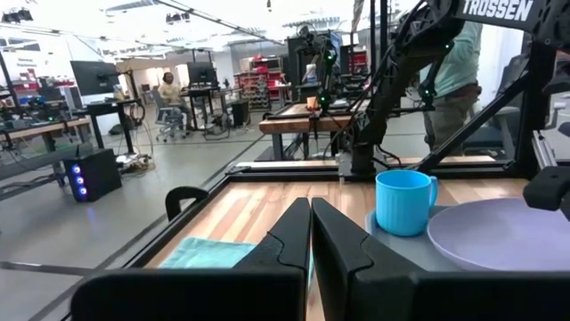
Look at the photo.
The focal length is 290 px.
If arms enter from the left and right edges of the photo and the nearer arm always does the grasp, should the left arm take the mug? no
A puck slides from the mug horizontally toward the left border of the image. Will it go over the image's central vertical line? yes
